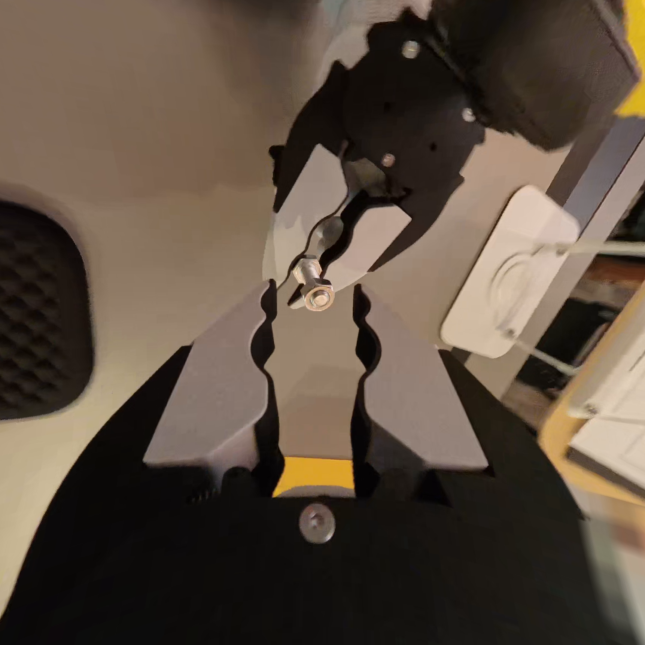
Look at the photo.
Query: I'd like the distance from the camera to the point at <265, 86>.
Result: Approximately 0.243 meters
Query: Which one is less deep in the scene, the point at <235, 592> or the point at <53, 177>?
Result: The point at <235, 592>
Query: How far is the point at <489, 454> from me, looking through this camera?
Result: Approximately 0.066 meters
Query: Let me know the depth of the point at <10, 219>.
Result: Approximately 0.205 meters
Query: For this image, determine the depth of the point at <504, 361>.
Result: Approximately 0.522 meters
